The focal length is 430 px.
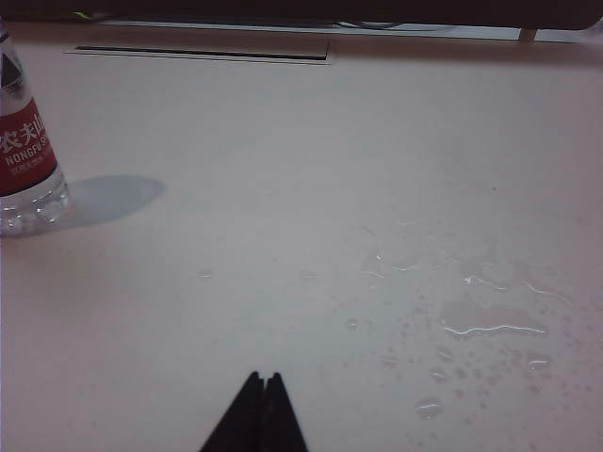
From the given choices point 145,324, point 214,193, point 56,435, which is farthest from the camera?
point 214,193

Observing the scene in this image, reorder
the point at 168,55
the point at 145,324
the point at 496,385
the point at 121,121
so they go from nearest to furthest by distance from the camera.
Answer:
the point at 496,385 → the point at 145,324 → the point at 121,121 → the point at 168,55

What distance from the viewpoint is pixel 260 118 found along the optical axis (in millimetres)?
459

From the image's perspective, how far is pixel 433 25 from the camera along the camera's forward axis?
2.317 feet

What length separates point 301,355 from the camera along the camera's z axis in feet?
0.756

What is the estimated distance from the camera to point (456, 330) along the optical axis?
24.4cm

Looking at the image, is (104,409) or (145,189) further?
(145,189)

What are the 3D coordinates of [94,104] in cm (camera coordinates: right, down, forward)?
(-23.8, -13.5, 48.3)

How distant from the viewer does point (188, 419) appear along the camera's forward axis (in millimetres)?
203

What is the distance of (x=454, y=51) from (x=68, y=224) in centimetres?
57.3

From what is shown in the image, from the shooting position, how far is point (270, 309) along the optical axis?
0.255 m

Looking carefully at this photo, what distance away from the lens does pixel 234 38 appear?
68.4 cm

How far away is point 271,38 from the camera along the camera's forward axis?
2.249ft

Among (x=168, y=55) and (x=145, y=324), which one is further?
(x=168, y=55)

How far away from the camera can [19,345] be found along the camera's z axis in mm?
234

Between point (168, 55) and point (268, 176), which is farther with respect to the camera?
point (168, 55)

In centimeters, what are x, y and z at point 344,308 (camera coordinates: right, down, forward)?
(2.2, 5.0, 25.6)

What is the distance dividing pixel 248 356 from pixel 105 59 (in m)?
0.538

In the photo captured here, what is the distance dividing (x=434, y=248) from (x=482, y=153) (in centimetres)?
15.2

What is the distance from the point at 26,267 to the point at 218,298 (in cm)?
13.1

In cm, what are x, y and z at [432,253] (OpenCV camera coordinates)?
(8.6, 2.0, 29.4)

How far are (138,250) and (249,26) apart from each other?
56.2 centimetres

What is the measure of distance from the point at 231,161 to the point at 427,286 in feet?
0.687
